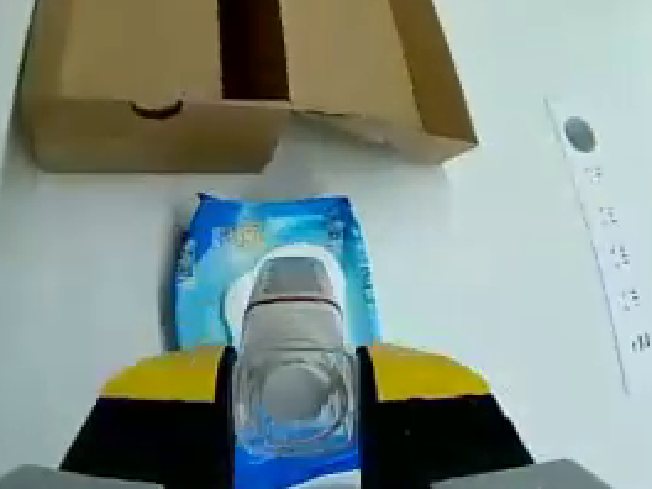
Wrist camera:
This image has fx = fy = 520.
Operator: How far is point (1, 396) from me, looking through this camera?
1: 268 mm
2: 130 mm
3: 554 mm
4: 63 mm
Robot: 1: 268 mm
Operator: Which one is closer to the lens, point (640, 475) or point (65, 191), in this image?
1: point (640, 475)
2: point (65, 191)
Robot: 2: point (65, 191)
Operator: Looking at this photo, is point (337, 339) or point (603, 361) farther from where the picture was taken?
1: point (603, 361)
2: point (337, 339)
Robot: 1: point (603, 361)
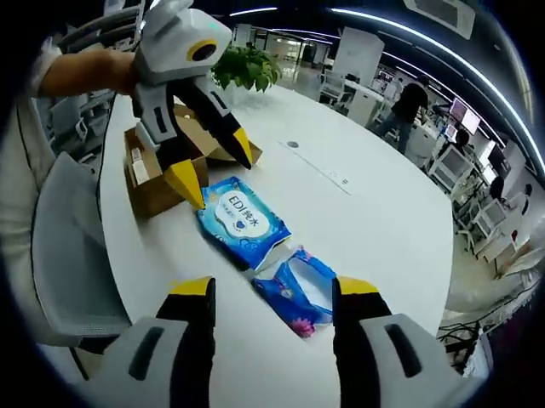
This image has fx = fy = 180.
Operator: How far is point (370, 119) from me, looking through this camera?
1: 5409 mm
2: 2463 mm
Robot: 2: 2463 mm
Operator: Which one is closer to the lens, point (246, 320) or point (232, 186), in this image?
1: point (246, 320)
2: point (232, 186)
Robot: 1: point (246, 320)
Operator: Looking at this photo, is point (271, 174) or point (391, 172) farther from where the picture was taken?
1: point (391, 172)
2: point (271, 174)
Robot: 1: point (391, 172)
